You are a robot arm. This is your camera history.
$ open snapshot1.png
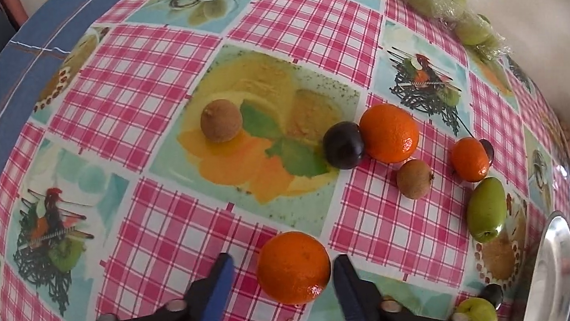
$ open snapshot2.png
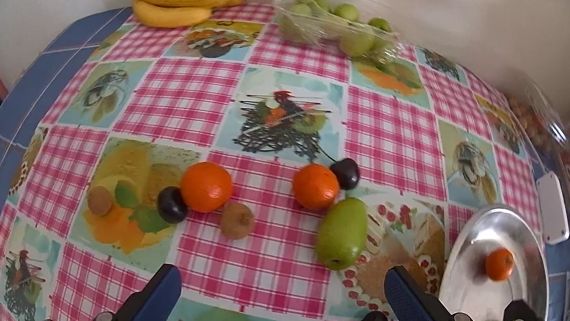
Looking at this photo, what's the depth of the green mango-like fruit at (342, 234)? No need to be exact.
Around 16 centimeters
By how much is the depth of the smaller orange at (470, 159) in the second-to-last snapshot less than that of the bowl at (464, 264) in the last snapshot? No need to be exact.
5 centimeters
